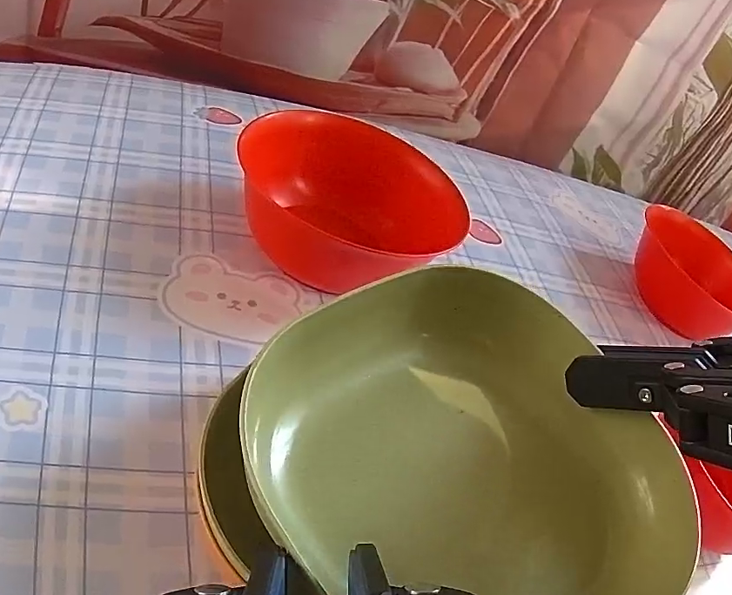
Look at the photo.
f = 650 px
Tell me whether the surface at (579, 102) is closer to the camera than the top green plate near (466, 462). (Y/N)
N
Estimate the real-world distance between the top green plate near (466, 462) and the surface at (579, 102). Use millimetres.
Just about 573 millimetres.
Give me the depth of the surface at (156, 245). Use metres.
Its depth is about 0.301 metres.
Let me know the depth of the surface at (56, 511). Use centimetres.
19.2 centimetres.
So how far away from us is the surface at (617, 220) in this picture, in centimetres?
It's 53.9 centimetres away.
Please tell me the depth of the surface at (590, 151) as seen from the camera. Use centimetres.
About 71.0 centimetres.
